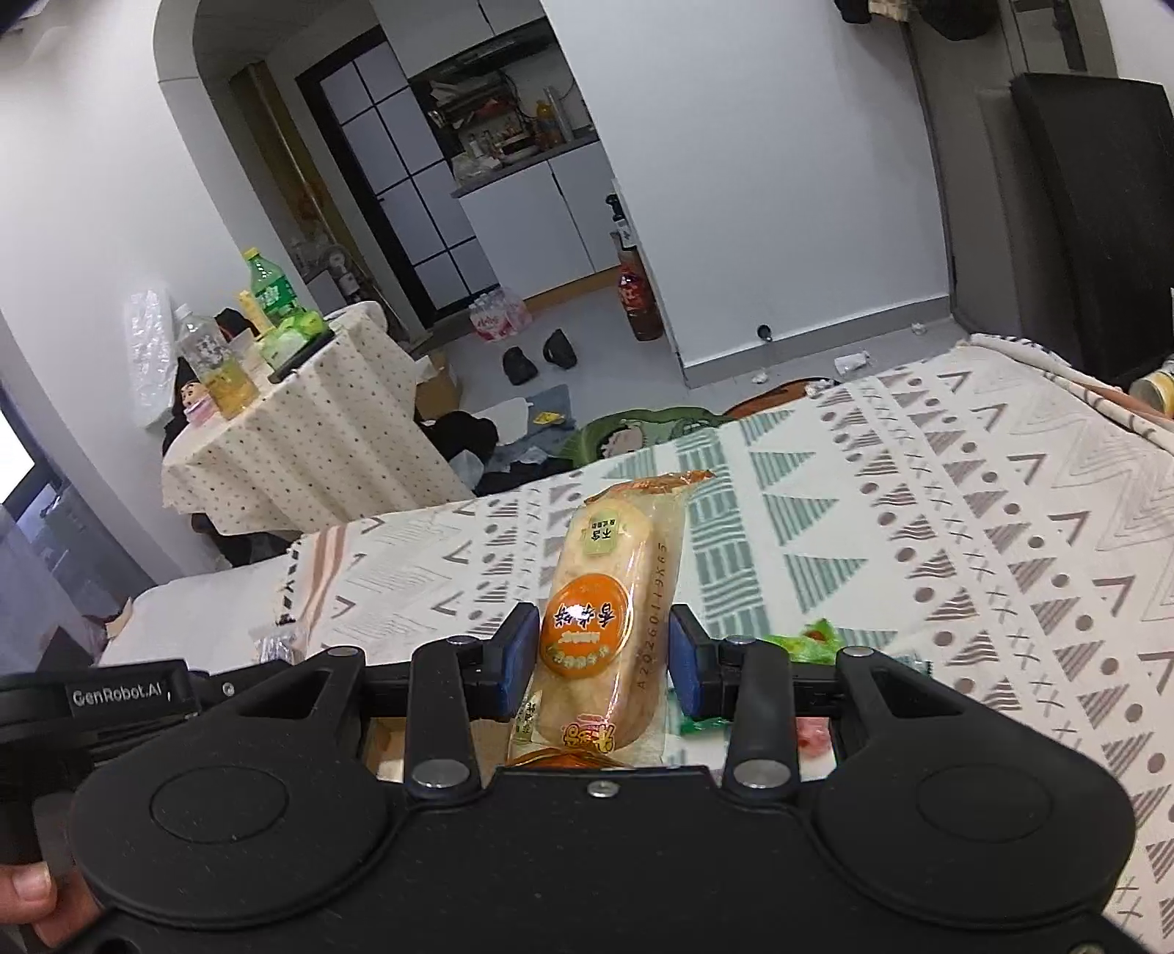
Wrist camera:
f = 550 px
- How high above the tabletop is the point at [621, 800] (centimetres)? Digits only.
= 34.4
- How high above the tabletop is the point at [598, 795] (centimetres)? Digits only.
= 34.4
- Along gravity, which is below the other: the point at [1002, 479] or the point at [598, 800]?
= point at [1002, 479]
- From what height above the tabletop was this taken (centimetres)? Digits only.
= 40.1
